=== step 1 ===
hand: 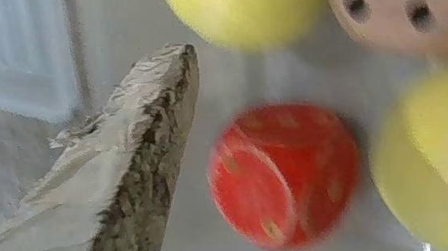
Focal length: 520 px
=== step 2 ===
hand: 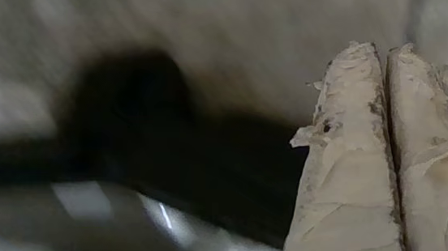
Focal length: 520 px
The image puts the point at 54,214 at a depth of 381 mm.
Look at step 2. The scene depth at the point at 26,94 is 696 mm.
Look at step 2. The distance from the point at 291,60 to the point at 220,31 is 80 mm.
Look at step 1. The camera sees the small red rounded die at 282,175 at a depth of 208 mm.
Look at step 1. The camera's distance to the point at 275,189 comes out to 213 mm.
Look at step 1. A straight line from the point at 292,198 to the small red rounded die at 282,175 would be 10 mm long.
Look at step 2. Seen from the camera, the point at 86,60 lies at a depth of 633 mm.
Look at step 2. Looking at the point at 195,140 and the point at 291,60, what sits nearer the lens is the point at 195,140.
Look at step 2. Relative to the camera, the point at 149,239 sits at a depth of 375 mm.
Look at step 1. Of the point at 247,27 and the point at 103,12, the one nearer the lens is the point at 247,27.
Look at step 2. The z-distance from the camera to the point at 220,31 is 552 mm.
